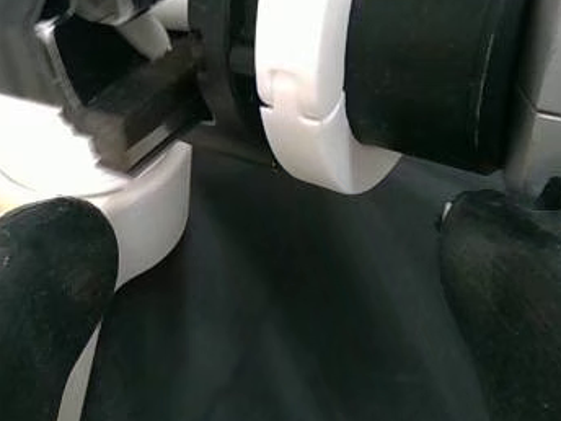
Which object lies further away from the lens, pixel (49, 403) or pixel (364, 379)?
pixel (364, 379)
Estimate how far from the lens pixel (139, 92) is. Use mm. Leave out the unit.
101
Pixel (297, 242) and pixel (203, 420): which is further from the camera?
pixel (297, 242)
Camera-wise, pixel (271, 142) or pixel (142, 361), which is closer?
pixel (271, 142)
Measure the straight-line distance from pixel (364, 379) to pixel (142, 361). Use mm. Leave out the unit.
57
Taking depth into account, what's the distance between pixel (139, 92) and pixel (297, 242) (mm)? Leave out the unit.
106
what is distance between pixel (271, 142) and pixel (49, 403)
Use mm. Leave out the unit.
50
